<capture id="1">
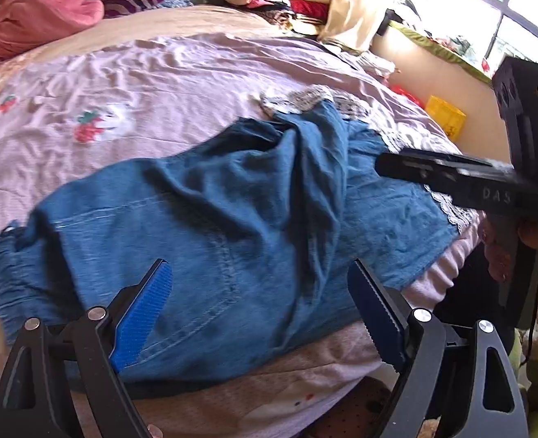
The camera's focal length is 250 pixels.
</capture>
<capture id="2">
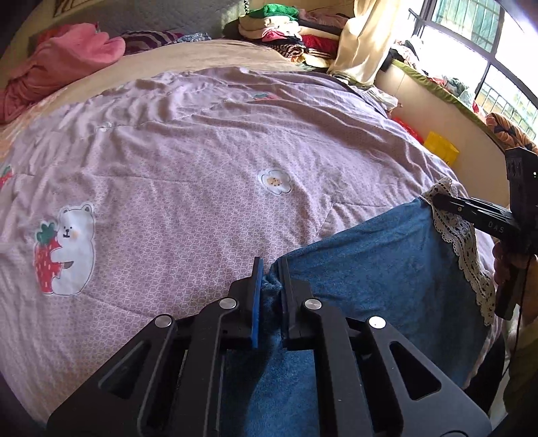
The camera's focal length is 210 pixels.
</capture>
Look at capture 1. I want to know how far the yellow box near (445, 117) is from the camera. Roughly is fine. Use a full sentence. The photo places the yellow box near (445, 117) at a depth of 115cm.
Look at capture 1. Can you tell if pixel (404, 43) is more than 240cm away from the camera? No
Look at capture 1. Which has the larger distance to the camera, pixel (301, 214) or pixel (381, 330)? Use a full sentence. For pixel (301, 214) versus pixel (381, 330), the deeper object is pixel (301, 214).
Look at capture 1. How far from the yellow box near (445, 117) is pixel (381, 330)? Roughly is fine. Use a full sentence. The real-world distance between pixel (381, 330) and the yellow box near (445, 117) is approximately 161cm.
